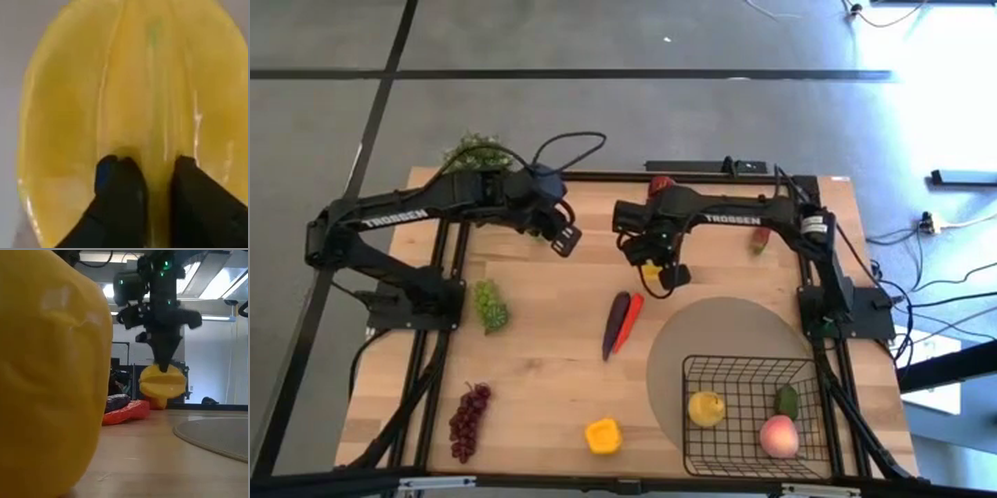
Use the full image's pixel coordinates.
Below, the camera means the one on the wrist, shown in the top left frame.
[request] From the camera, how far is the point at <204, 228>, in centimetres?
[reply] 7.1 centimetres, roughly.
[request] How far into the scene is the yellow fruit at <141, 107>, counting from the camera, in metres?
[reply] 0.103 metres.
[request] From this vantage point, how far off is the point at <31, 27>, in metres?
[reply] 0.170 metres or so.
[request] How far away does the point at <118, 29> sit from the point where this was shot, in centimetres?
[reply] Estimated at 10.9 centimetres.
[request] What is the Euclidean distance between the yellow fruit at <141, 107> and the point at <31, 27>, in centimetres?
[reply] Straight line: 8.8 centimetres.
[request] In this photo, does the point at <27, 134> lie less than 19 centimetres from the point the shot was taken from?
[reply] yes
